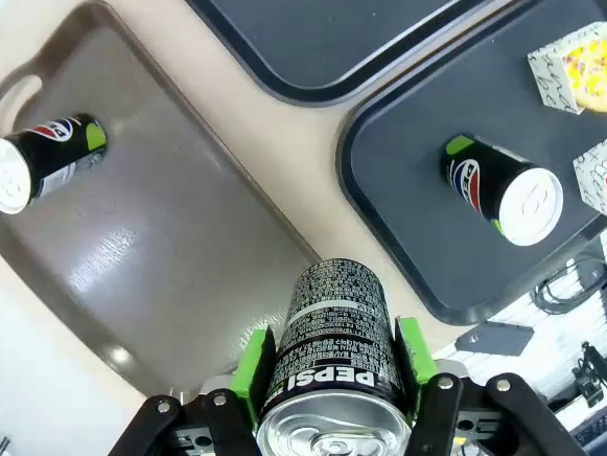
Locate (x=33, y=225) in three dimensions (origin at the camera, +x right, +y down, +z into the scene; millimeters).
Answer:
(-293, -3, 339)

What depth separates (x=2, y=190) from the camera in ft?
0.658

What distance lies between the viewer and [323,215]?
0.343m

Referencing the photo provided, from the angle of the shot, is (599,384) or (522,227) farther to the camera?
(599,384)

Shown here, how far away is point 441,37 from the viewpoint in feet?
0.895

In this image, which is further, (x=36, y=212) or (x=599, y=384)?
(x=599, y=384)

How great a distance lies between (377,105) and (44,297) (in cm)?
40.2

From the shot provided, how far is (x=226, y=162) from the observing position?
0.316 meters

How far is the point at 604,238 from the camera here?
0.515 meters

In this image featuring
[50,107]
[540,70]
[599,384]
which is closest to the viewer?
[540,70]

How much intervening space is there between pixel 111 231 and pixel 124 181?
0.187 feet

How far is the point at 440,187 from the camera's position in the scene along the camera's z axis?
0.330 meters

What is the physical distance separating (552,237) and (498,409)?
0.339 meters

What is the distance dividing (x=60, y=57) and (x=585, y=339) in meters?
0.982

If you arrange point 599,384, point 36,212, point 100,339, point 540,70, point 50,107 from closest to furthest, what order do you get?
point 540,70 → point 50,107 → point 36,212 → point 100,339 → point 599,384

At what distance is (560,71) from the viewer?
0.238 metres

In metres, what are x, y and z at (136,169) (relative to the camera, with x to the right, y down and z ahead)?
(-0.151, -0.052, 0.317)

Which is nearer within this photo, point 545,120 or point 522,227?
point 522,227

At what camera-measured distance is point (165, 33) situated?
0.272 m

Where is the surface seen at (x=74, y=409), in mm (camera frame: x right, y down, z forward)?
(-371, 293, 485)

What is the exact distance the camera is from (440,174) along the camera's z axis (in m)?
0.324

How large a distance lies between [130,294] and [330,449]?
12.97 inches

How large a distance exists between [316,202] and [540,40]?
0.263m
